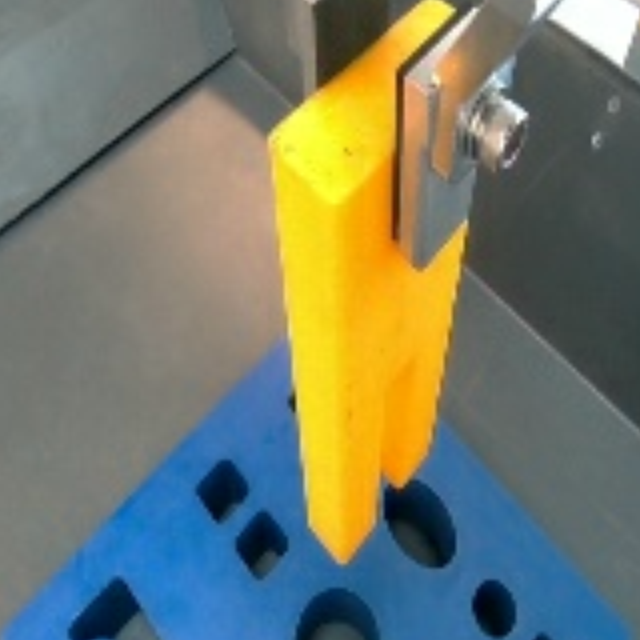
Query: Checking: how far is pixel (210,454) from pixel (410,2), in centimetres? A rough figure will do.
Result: 27 centimetres
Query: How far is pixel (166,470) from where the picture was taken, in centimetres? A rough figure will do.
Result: 36 centimetres
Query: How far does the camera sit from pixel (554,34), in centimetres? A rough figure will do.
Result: 38 centimetres
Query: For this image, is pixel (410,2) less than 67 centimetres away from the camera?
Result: yes
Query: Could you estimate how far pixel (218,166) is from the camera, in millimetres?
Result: 524 millimetres
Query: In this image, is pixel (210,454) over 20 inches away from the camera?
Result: no
